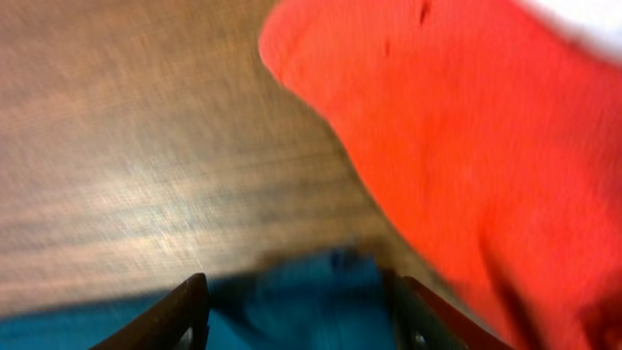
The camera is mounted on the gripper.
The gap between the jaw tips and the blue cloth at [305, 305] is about 0.016 m.
